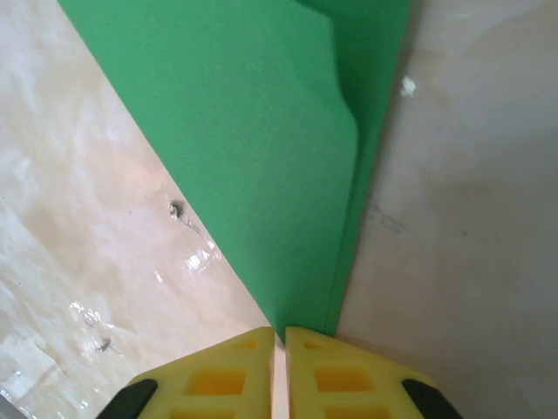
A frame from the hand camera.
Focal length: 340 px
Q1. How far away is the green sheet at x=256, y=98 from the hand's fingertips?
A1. Close to 63 millimetres.

